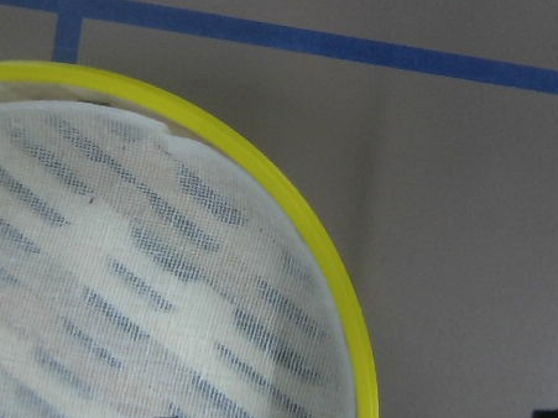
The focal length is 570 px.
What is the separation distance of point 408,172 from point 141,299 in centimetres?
12.0

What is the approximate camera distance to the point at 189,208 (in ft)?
0.750

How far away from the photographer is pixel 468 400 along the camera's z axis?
237mm

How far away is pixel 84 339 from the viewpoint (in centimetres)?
22.5

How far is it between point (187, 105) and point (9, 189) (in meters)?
0.088

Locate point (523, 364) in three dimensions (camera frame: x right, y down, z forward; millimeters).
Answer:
(104, 66, 237)

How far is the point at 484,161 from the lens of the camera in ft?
0.776

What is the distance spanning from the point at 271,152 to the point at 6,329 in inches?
4.87

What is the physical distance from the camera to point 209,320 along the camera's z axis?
0.741 feet

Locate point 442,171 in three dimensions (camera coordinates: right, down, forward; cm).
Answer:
(6.9, -1.6, 23.7)

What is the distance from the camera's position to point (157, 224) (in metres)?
0.229

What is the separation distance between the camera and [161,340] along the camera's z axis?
0.744 ft

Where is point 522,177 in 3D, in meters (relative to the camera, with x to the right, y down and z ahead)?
(0.103, -0.013, 0.236)

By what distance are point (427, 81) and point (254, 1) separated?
0.079 meters

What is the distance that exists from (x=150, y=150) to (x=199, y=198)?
0.086ft

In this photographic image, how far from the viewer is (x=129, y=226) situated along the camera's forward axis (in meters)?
0.229

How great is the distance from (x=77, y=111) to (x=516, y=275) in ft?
0.621

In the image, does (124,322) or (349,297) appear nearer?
(349,297)

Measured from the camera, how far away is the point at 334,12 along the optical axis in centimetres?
23.8

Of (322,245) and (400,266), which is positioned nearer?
(322,245)
